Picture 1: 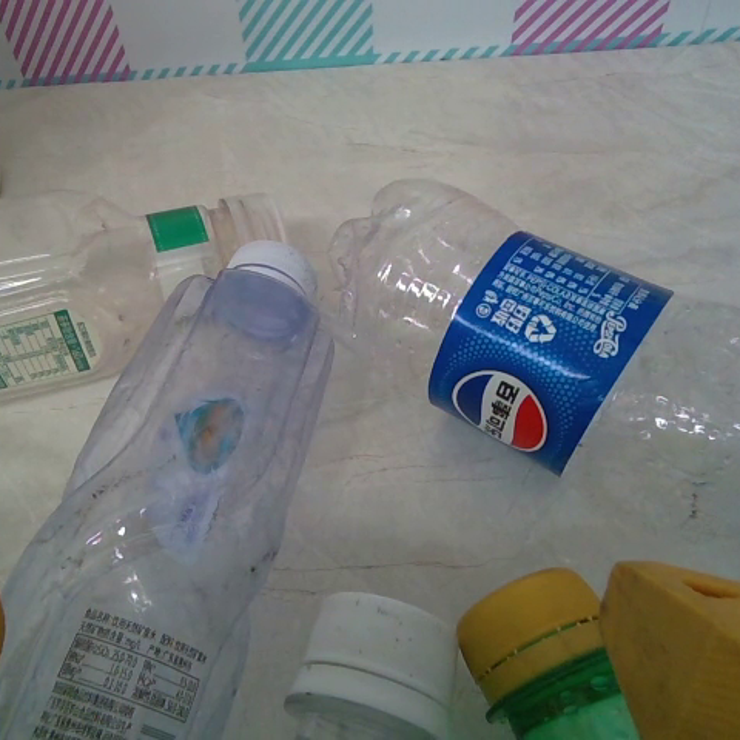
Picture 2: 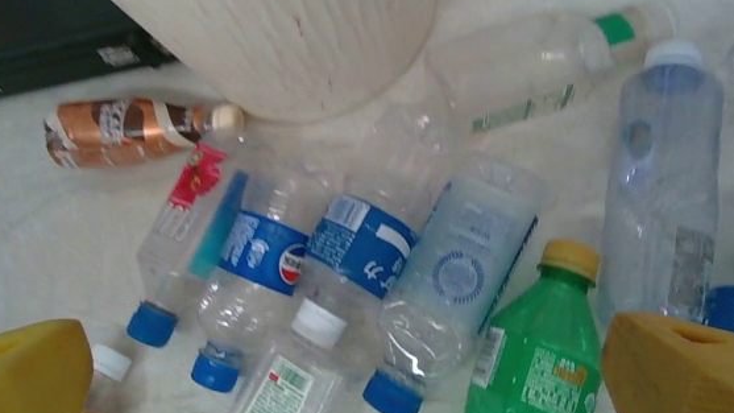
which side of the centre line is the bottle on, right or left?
right

